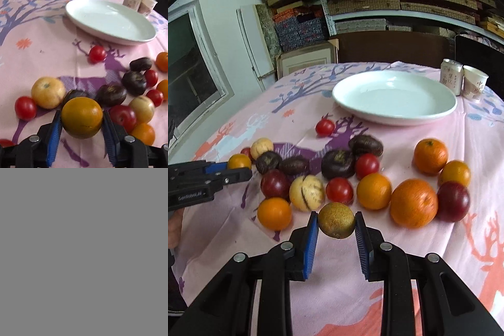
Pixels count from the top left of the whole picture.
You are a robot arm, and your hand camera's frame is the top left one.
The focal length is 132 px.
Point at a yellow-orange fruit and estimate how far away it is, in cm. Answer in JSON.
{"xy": [81, 117], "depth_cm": 10.1}
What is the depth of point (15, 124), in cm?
14.8
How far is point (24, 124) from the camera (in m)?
0.150
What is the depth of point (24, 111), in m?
0.139
